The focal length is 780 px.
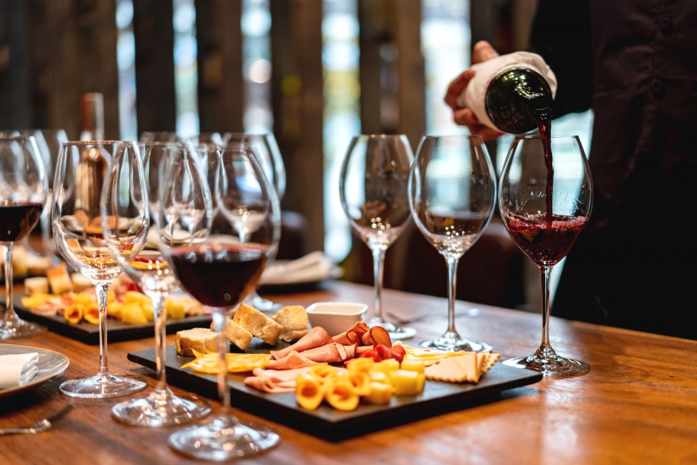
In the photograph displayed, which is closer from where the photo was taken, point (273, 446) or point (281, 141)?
point (273, 446)

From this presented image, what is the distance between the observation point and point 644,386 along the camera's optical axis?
965 mm

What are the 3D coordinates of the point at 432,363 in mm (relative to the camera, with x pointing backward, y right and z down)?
(-952, 102, 160)

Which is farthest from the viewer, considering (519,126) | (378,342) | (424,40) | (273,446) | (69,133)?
(69,133)

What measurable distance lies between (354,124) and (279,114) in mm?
530

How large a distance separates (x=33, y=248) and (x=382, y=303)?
1.57 m

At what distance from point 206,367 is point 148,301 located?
0.43m

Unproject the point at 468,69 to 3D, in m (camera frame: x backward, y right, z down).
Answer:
(-1.42, 0.22, -0.29)

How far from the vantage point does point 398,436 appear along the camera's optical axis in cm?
78

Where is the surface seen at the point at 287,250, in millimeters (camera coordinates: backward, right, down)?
(-2684, -209, 61)

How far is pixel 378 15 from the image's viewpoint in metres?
3.69

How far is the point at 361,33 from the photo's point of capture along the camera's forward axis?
3.62 metres

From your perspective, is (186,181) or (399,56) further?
(399,56)

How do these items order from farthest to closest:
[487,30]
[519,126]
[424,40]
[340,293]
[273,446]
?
[424,40] → [487,30] → [340,293] → [519,126] → [273,446]

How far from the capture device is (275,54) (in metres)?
4.26

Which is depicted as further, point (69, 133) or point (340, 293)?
point (69, 133)

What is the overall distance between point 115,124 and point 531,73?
5.14 meters

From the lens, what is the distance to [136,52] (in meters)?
5.78

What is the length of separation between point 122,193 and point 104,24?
18.1 ft

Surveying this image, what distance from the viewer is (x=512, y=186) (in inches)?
42.0

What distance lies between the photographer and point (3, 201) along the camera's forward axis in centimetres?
131

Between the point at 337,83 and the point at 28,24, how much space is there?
13.0ft

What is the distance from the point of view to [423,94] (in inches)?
132
